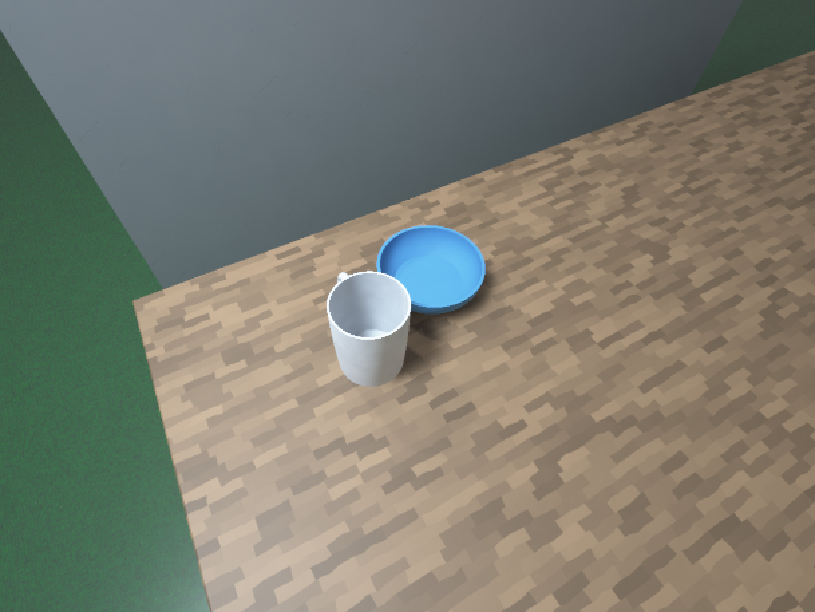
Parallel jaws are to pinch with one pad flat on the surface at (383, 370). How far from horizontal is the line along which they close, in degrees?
3°

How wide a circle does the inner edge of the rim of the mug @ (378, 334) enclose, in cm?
8 cm

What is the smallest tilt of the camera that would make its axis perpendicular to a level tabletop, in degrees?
36°

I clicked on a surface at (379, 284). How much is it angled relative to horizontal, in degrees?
90°

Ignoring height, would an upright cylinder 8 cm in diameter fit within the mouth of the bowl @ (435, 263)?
yep

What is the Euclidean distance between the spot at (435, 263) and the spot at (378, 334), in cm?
14 cm

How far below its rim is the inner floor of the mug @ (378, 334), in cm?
11 cm

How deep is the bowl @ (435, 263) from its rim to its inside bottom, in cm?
4 cm

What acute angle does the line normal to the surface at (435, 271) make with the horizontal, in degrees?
90°

